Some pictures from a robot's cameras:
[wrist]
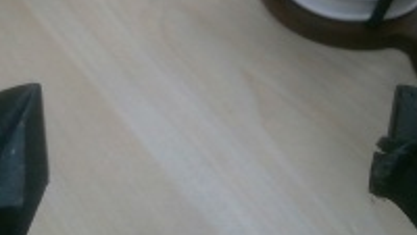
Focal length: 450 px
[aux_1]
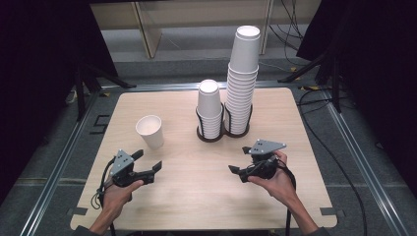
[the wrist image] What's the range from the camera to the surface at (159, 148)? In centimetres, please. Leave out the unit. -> 21.7
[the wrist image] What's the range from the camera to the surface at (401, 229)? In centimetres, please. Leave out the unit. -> 19.9
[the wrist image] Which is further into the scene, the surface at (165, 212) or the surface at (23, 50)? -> surface at (23, 50)
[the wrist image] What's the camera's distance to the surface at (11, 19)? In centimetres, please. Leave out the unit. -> 26.7
